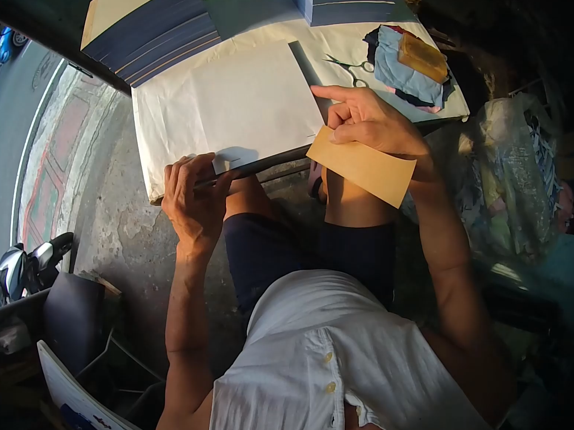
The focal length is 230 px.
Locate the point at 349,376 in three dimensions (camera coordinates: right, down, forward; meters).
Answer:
(0.067, 0.159, 0.177)

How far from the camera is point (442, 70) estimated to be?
25.3 centimetres

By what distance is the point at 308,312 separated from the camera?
34.6 cm

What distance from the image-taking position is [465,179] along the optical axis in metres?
0.63

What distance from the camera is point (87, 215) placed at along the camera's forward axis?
110.8 centimetres

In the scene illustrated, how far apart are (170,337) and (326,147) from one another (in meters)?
0.39

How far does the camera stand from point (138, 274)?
3.515 feet

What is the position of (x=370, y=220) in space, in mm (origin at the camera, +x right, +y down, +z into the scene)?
(153, 10, 395)

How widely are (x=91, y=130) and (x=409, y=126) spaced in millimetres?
2359

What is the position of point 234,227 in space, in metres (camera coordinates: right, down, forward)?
(-0.141, 0.034, 0.596)

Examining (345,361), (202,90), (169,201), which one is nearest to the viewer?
(345,361)

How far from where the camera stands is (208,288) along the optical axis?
1089 millimetres

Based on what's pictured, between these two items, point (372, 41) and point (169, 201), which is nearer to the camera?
point (169, 201)

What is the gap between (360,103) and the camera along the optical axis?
23.2cm

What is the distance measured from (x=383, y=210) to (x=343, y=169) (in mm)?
171

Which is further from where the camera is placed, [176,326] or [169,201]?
[176,326]

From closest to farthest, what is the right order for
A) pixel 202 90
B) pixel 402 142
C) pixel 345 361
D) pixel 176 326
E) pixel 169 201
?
pixel 345 361 → pixel 402 142 → pixel 169 201 → pixel 202 90 → pixel 176 326

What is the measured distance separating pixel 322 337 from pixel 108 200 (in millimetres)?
1376

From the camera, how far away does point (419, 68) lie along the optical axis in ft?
0.90

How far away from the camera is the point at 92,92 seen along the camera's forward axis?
1405 mm

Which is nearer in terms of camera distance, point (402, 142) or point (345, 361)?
point (345, 361)

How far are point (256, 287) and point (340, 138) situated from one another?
1.244ft

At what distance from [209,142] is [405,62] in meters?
0.34
